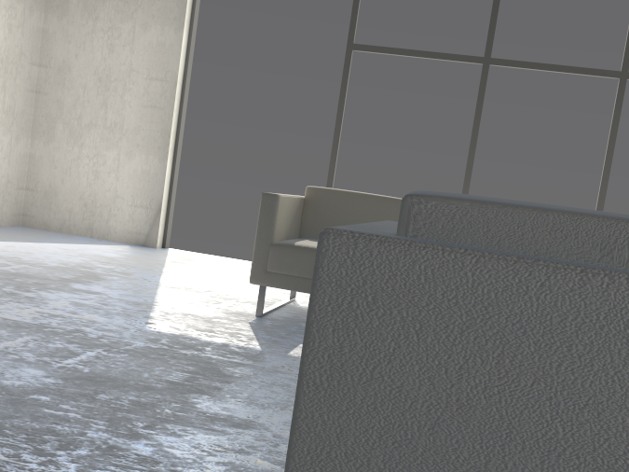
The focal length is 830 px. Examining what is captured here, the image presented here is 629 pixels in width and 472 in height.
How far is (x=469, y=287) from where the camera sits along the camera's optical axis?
974 mm

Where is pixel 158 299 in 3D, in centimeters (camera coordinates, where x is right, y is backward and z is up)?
(-76, -401, -31)

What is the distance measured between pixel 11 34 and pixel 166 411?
4.92 meters

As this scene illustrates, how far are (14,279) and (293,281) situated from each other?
4.50 ft

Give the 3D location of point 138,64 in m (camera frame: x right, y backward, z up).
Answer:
(-1.38, -6.51, 1.34)

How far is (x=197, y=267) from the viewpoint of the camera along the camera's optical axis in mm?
5642

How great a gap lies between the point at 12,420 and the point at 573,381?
142 cm

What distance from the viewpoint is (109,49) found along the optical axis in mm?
6548

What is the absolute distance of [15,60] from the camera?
634cm

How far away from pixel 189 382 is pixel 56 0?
5.02 metres

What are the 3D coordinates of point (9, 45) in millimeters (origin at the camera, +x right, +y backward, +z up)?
(-2301, -6241, 1437)

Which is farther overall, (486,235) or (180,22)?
(180,22)

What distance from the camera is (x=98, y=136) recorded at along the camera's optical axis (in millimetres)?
6587

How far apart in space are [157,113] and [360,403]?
5.76m

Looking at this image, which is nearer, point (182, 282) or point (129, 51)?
point (182, 282)

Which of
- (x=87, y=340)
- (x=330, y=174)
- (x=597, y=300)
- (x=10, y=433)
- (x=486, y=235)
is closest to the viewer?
(x=597, y=300)

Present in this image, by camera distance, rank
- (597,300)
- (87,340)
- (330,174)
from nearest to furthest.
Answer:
1. (597,300)
2. (87,340)
3. (330,174)

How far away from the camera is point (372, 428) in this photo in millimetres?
999

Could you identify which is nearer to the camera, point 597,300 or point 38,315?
point 597,300

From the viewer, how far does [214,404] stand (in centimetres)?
231

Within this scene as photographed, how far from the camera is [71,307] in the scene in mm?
3470

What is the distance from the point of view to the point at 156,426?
2.03 metres

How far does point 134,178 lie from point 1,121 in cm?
108
